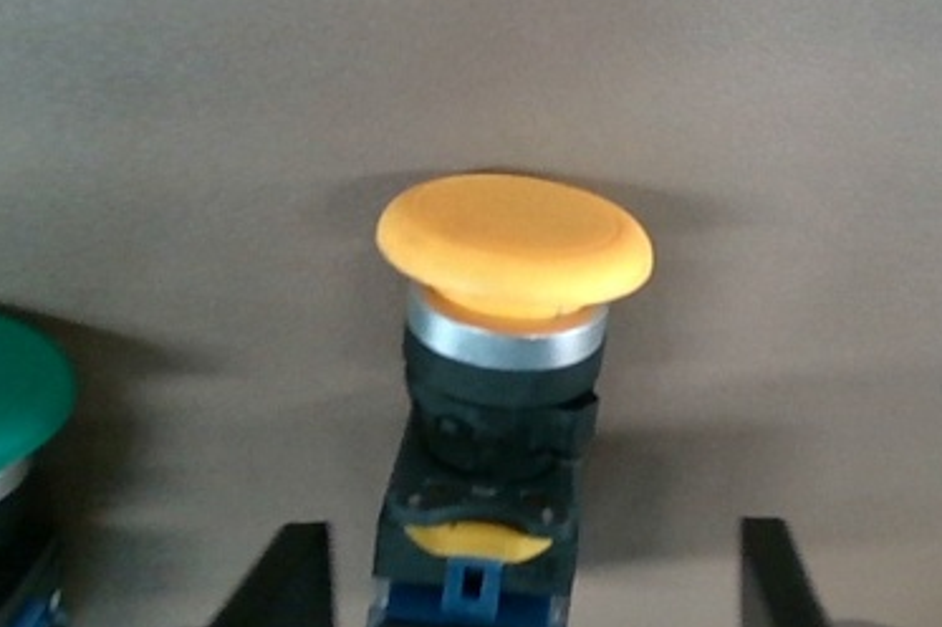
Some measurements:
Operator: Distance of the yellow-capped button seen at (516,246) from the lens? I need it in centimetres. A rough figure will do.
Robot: 13 cm.
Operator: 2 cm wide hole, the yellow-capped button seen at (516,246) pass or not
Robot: No.
